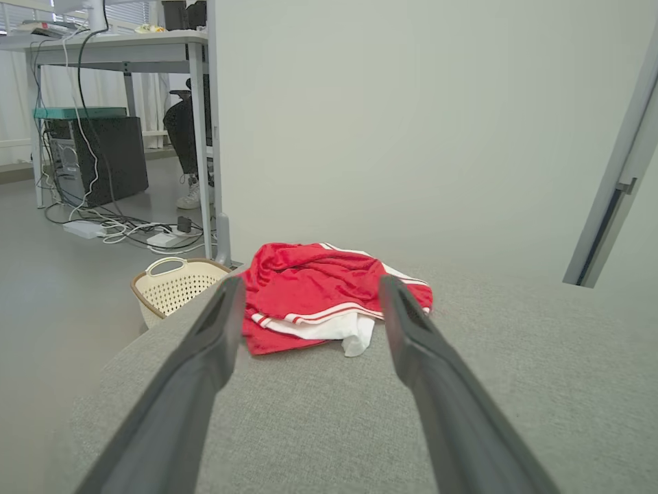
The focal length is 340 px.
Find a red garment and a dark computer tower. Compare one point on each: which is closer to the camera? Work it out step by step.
Red garment: at (311, 282), depth: about 37.6 cm
Dark computer tower: at (114, 132), depth: about 179.5 cm
Compare the depths: 37.6 < 179.5
Closer to the camera: red garment
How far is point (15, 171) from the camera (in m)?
2.185
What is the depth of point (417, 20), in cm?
70.2
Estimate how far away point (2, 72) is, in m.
2.041
